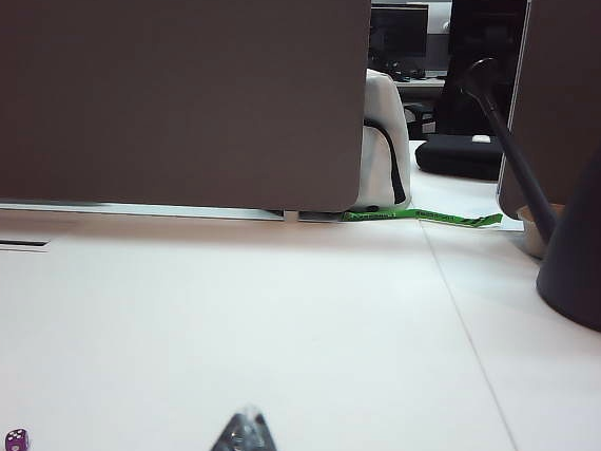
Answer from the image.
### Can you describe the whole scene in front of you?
A white tabletop fills most of the view, with a small purple die at the lower left and a dark pointed tip at the bottom edge that is probably part of the gripper. Grey divider panels stand along the back, with a white bag and a green strap near the gap between them, and a dark object with a long spout sits on the right. Through the gap, a monitor and another desk can be seen.

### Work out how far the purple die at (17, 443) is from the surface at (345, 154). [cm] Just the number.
51.2

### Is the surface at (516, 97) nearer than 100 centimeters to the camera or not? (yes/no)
Yes.

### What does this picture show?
It shows a white office desk with a purple die on it, grey partitions behind, and a dark long-spouted object at the right side.

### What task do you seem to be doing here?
Possibly picking up a small die

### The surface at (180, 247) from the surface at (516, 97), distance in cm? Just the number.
49.3

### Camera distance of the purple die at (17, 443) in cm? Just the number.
31.3

